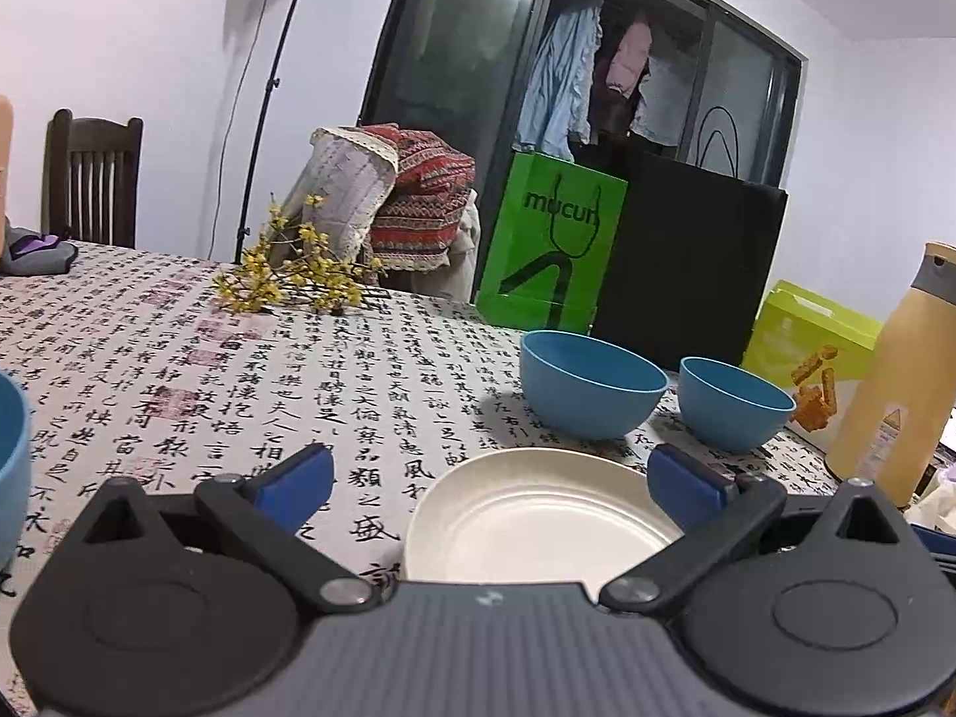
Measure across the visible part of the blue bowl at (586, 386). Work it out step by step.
Real size ≈ 12.9 cm
Edge pixels: (520, 365), (653, 410)
Size in the image = sqrt((653 - 520)^2 + (410 - 365)^2) = 140 px
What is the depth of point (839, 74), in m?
2.379
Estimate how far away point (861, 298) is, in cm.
229.0
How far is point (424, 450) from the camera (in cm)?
38.0
